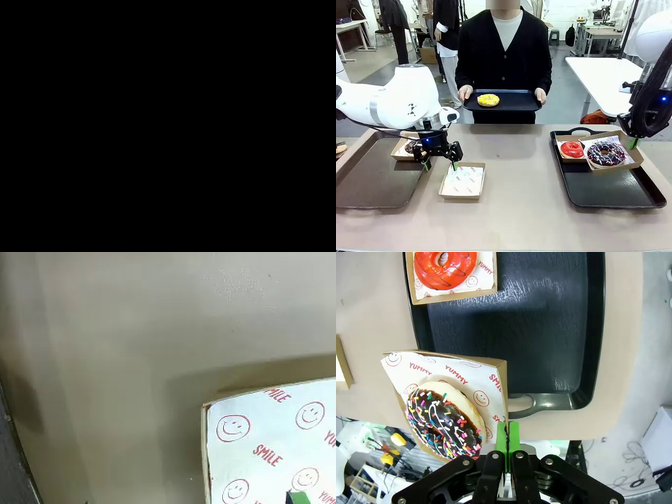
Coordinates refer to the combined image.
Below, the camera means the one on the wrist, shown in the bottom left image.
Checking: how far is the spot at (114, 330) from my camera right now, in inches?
Somewhere near 6in.
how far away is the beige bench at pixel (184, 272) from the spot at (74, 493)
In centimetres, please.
The distance is about 13cm.
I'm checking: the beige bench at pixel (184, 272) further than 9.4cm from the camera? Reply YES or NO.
YES
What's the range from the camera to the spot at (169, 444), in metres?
The depth is 0.18m.
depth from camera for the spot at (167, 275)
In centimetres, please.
16cm.
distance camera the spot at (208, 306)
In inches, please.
Roughly 6in.
